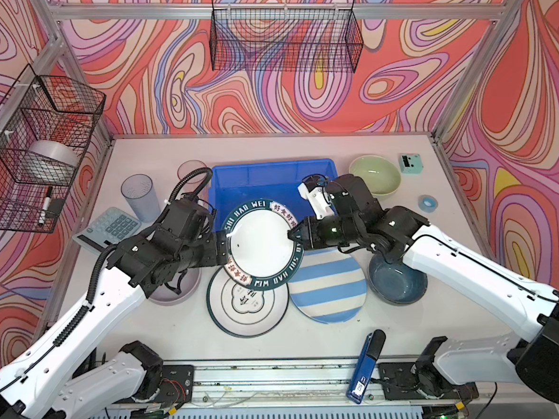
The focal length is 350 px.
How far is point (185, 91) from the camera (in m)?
1.144
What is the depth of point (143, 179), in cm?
93.9
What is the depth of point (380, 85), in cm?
114.0
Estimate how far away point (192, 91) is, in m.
1.147
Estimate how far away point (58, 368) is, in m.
0.406
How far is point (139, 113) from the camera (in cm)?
120.6
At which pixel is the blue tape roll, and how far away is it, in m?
(425, 208), 1.043 m
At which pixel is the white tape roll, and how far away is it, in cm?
(57, 162), 71.6 cm
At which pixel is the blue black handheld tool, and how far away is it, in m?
(357, 390), 0.710 m
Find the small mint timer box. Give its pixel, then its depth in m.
(411, 163), 1.135 m
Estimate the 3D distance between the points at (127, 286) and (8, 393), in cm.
15.9
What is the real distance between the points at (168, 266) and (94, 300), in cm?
10.7
